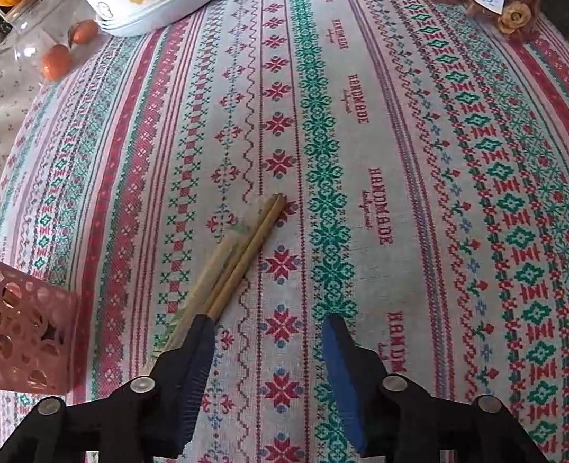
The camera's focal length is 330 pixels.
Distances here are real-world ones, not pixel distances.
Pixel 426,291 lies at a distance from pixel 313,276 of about five centimetres.
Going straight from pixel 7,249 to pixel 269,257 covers twenty-five centimetres.
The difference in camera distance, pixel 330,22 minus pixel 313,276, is seven centimetres.
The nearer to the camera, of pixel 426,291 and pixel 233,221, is pixel 426,291.
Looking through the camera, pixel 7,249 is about twenty-two centimetres away.
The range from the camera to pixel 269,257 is fifteen centimetres.
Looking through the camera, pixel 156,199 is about nineteen centimetres away.
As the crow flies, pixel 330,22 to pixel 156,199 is eighteen centimetres.
